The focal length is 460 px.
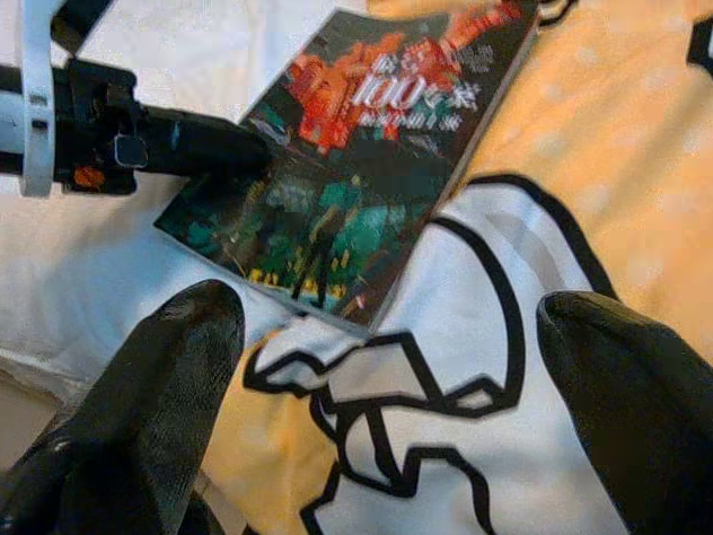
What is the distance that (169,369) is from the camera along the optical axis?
0.219 feet

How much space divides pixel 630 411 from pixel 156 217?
26.1 centimetres

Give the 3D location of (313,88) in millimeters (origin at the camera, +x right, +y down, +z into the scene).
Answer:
(-27, -111, 283)

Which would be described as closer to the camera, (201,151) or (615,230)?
(615,230)

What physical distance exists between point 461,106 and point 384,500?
0.182 m

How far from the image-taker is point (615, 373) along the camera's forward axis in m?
0.076

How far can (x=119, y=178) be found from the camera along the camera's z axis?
8.61 inches

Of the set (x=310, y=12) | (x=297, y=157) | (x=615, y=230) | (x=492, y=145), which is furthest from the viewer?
(x=310, y=12)

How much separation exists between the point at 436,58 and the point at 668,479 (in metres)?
0.240

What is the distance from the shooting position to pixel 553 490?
141 millimetres

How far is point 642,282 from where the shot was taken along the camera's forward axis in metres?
0.143

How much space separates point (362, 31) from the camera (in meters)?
0.300

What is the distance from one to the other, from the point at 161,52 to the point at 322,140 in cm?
19.3

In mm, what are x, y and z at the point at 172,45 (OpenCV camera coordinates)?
(-146, -176, 361)

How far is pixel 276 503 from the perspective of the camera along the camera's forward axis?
207 millimetres

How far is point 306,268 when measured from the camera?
0.223 m

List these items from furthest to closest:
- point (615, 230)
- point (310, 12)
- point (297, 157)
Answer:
point (310, 12)
point (297, 157)
point (615, 230)

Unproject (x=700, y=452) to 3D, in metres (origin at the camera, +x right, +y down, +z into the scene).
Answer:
(0.045, 0.024, 0.060)

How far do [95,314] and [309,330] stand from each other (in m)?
0.153

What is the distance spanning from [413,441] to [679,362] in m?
0.116

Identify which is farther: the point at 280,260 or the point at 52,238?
the point at 52,238

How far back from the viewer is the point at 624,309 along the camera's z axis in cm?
8.4

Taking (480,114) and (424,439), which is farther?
(480,114)
